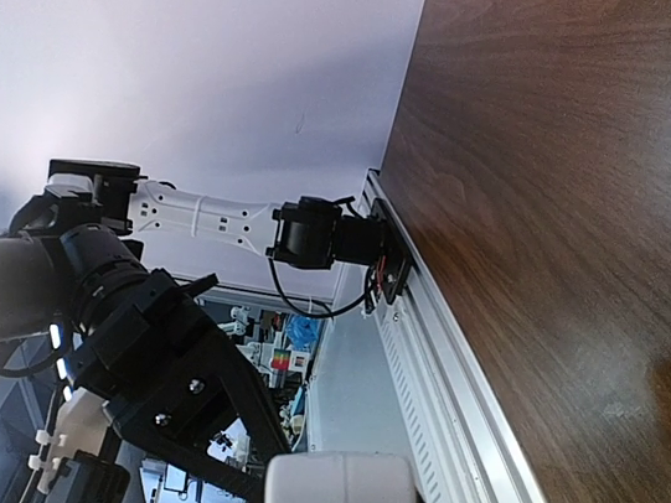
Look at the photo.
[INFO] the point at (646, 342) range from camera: 15.2 cm
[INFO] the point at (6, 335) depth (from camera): 16.6 cm
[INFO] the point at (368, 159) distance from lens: 72.1 cm
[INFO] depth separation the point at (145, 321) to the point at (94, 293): 3.5 cm
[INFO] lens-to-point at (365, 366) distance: 57.1 cm
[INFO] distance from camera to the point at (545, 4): 25.5 cm
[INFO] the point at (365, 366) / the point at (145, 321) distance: 44.7 cm
